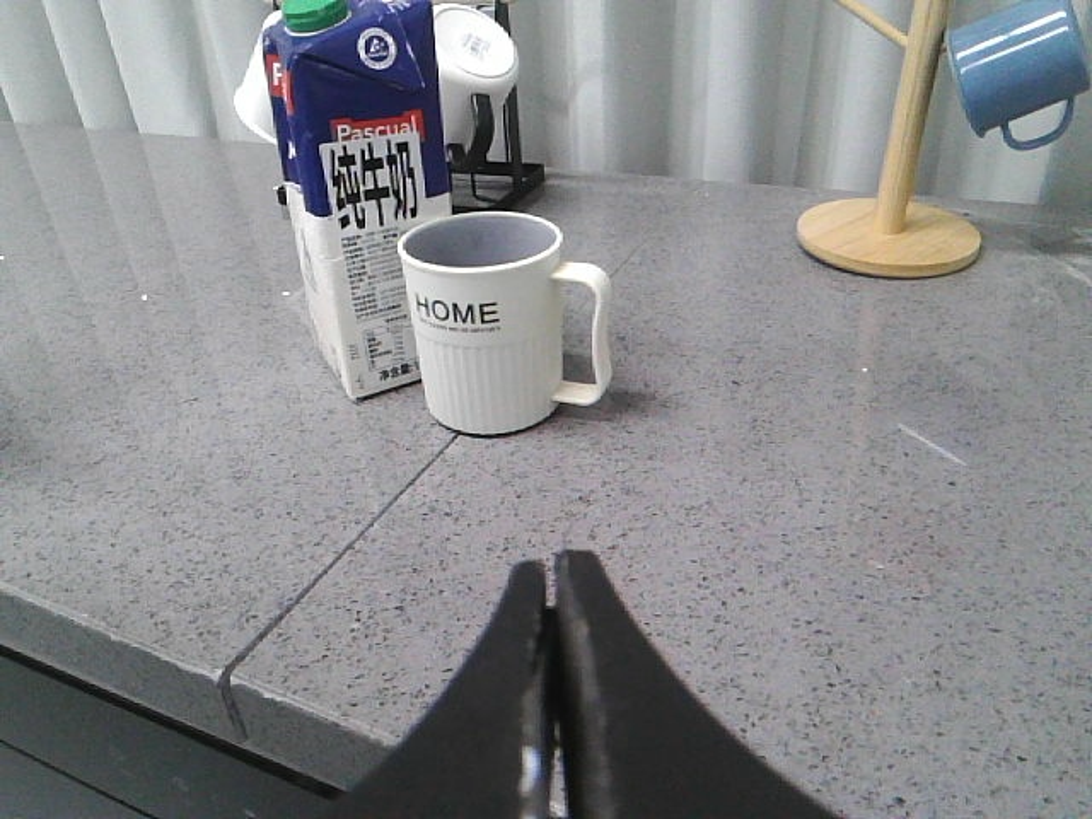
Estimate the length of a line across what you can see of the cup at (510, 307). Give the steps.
Physical span: about 11.5 cm
Opposite edges: (493, 212), (532, 425)
Span in pixels = sqrt((532 - 493)^2 + (425 - 212)^2) = 217 px
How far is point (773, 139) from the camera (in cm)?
79.2
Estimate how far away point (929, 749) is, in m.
0.276
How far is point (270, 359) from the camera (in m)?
0.526
